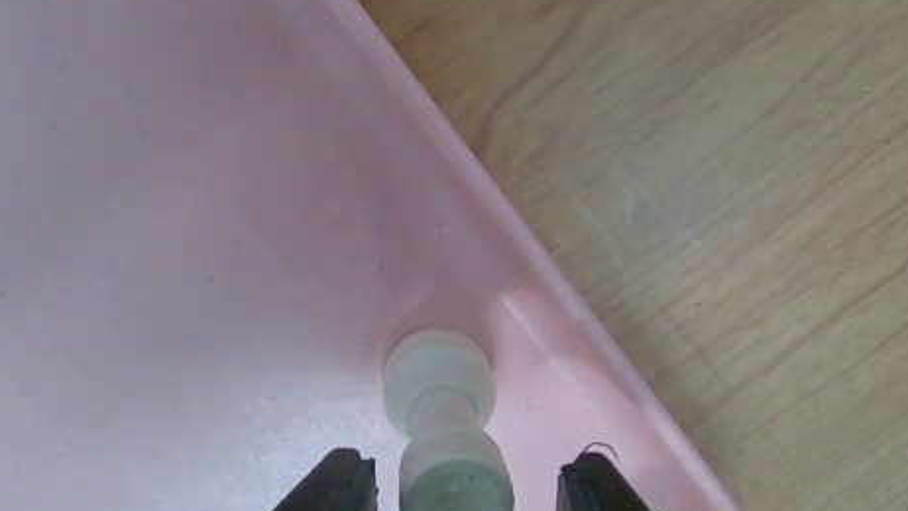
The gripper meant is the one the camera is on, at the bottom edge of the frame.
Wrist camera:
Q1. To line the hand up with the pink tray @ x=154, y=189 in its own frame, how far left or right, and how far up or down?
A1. Move 0.044 m left and 0.031 m up.

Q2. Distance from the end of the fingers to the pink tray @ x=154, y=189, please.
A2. Close to 0.058 m.

